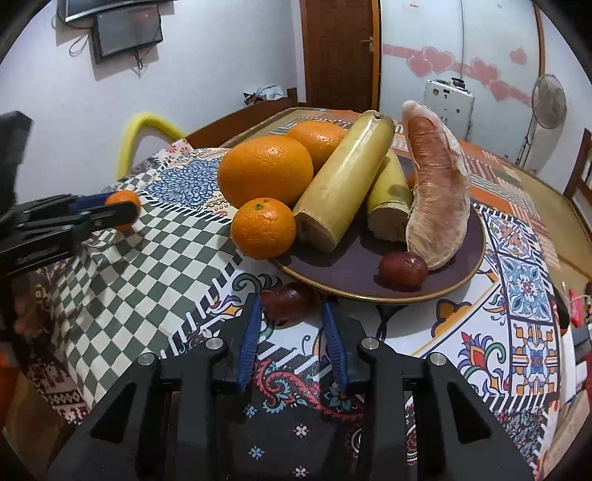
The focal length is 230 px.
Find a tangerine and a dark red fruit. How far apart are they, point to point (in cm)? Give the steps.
Tangerine: pixel (263, 226), depth ≈ 10.8 cm
Dark red fruit: pixel (289, 300), depth ≈ 11.8 cm
Gap across the image ≈ 4.0 cm
Depth gap = 11.8 - 10.8 = 1.0 cm
Total distance = sqrt(gap across the image^2 + depth gap^2) = sqrt(4.0^2 + 1.0^2) = 4.1 cm
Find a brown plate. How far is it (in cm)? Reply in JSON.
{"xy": [436, 282], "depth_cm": 10.7}
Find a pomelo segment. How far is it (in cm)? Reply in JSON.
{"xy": [436, 177], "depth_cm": 11.1}
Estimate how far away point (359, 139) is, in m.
0.135
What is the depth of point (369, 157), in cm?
13.4
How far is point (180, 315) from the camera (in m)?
0.128
